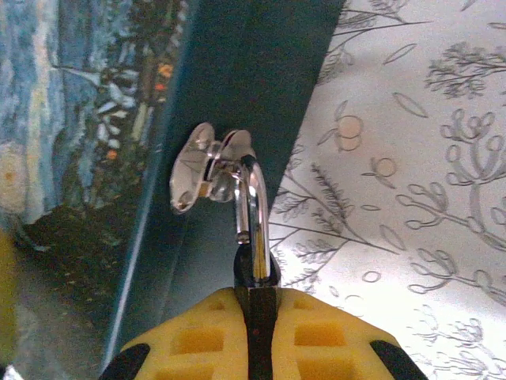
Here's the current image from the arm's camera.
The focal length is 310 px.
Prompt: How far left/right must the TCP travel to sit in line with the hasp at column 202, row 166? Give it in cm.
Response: 1.3 cm left

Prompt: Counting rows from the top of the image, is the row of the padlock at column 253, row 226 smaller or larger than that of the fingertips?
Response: smaller

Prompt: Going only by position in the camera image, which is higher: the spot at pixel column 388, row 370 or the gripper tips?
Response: the gripper tips

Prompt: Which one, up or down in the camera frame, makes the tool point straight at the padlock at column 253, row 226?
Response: up

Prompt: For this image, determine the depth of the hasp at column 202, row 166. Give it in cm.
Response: around 7.1 cm

